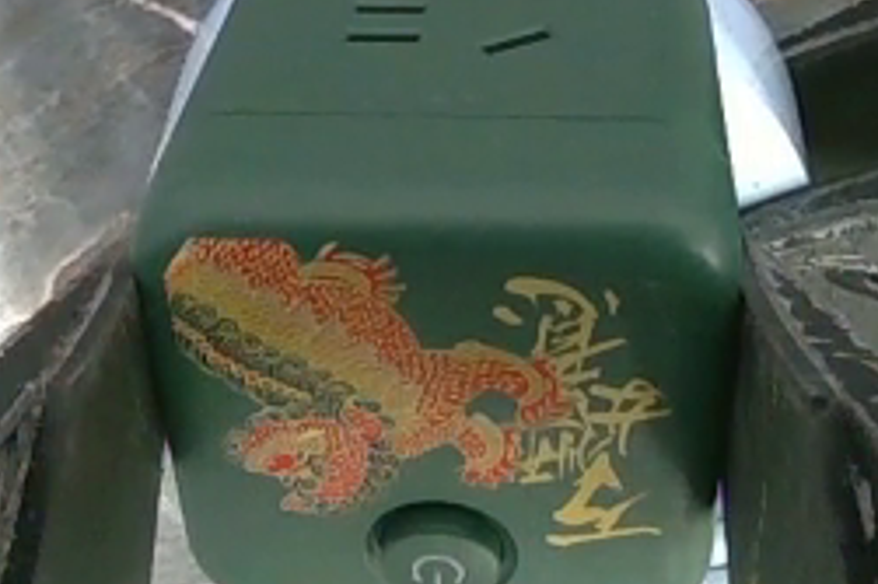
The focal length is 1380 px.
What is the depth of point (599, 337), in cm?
12.4
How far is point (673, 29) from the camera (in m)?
0.147
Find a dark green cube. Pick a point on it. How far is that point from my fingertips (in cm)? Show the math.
Where the fingertips would meet: at (455, 268), depth ≈ 14.9 cm
Dark green cube: at (439, 222), depth ≈ 12.1 cm
Ahead = object depth − fingertip depth = 12.1 − 14.9 = -2.8 cm
Right of the fingertips ≈ -0.1 cm
Down from the fingertips ≈ -0.8 cm
Total distance = √(ahead² + right² + down²) = √((-2.8)² + (-0.1)² + (-0.8)²) = 2.9 cm
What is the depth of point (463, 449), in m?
0.132
